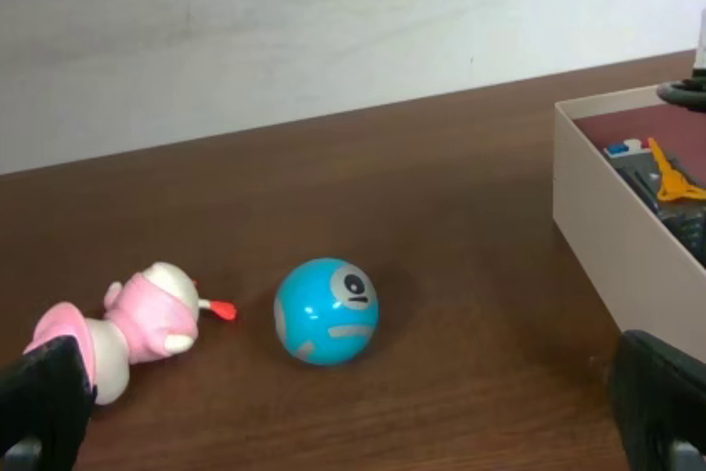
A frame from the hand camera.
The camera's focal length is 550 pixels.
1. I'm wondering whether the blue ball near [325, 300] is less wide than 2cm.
nope
